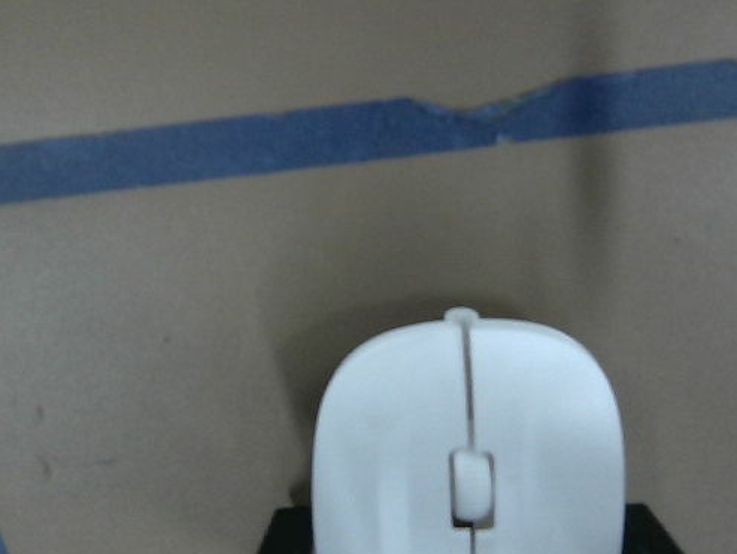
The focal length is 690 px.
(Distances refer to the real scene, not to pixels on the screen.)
how far is it the spot at pixel (594, 238) to the spot at pixel (57, 332)
Round it.
Answer:
Approximately 10cm.
I'm wondering how far the spot at pixel (333, 285) is from the spot at pixel (363, 182). Round it.
Answer:
Straight line: 2cm.
Has the spot at pixel (499, 459) got more than 6cm of space between it and the camera?
Answer:
yes
For this image, determine the depth of the spot at pixel (569, 454). Round it.
Answer:
Estimated at 12cm.
What distance separates the spot at pixel (333, 285) from the camera? Round it.
Answer:
About 13cm from the camera.
Give me the range from the camera to the spot at pixel (57, 332). Round it.
Answer:
About 13cm from the camera.
distance from the spot at pixel (569, 454) to the spot at pixel (185, 167)? Round it.
Answer:
8cm
distance camera the spot at pixel (185, 167)
Round it.
Answer:
Maybe 12cm.
